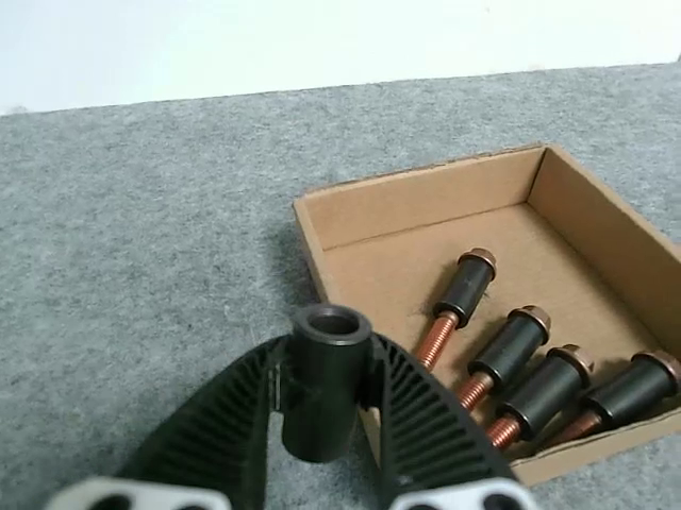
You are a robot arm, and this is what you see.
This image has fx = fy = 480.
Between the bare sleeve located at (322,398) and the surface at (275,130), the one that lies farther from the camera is the surface at (275,130).
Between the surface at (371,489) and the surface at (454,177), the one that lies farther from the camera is the surface at (454,177).
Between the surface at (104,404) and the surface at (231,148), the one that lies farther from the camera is the surface at (231,148).
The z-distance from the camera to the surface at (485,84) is 42.1 centimetres.
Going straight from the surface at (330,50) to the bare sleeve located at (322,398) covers 36.1 centimetres.
